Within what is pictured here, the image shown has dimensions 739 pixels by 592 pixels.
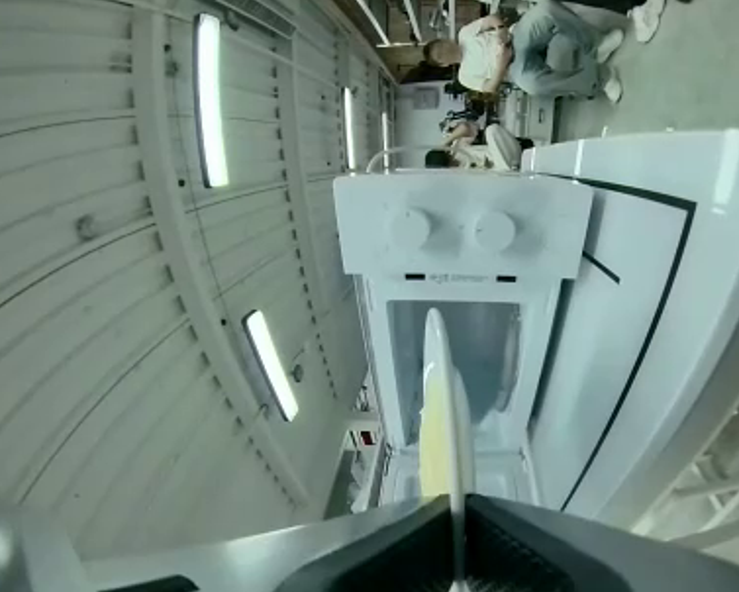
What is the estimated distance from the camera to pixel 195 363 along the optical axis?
88.33 inches

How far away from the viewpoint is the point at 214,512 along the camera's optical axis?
206.9cm

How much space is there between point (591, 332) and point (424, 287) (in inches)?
7.27

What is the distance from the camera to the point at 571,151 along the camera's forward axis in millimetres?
294

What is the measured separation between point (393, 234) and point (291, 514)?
4.01 m

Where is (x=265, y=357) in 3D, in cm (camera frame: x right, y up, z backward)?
(-89.9, -49.9, -254.7)

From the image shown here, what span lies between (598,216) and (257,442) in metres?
3.22

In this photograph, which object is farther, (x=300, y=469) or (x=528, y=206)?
(x=300, y=469)

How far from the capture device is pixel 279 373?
273.3cm

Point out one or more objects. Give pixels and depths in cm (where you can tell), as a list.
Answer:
- microwave [463,249]: 26.5 cm
- plate [442,416]

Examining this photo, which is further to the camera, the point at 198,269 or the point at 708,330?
the point at 198,269

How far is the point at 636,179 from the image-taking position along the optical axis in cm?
16.8

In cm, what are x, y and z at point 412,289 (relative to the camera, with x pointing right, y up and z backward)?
(4.7, 0.8, -33.0)

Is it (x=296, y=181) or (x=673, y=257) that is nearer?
(x=673, y=257)

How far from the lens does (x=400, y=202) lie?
10.18 inches

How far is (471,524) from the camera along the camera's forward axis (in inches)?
3.04

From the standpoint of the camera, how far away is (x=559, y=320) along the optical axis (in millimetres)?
321

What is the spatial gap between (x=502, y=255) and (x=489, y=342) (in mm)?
388
